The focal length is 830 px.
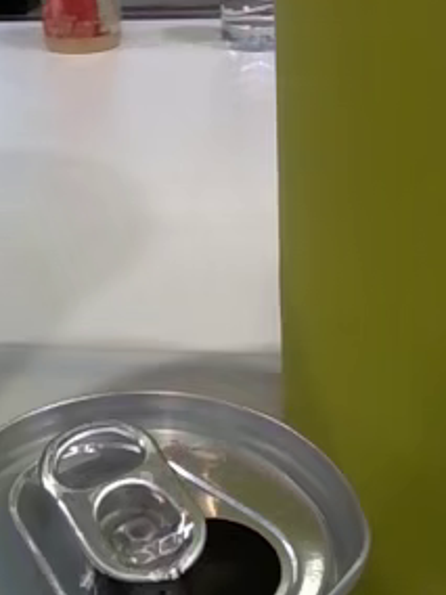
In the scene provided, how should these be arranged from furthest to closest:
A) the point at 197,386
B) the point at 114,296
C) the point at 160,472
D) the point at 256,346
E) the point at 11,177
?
the point at 11,177 > the point at 114,296 > the point at 256,346 > the point at 197,386 > the point at 160,472

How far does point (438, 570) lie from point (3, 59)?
653mm

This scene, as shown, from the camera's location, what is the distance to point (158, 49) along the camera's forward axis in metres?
0.743

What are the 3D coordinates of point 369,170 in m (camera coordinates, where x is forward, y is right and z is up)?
(0.135, 0.022, 0.019)

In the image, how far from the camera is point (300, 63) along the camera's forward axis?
146 mm

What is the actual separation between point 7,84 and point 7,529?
1.985 ft

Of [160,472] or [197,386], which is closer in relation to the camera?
[160,472]

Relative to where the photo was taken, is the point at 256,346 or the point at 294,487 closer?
the point at 294,487

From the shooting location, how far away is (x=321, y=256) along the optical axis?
154mm

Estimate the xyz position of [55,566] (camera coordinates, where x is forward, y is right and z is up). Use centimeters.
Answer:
(8.9, -1.9, -3.0)

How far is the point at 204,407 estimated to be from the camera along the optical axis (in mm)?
113

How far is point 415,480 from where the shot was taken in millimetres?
150

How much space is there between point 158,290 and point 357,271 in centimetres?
22.5

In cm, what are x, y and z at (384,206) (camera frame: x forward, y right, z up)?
(13.4, 2.4, 1.3)

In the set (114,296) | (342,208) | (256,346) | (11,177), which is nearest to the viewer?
(342,208)

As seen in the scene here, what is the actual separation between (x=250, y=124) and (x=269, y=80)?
108mm

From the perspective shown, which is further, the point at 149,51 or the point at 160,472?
the point at 149,51

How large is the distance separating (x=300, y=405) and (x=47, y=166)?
35.4 cm

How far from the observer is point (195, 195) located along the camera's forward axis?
0.457 metres

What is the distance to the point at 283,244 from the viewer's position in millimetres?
171

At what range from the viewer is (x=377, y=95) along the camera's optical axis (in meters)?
0.128

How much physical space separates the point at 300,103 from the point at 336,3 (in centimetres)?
2.0

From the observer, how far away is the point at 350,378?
15.6cm
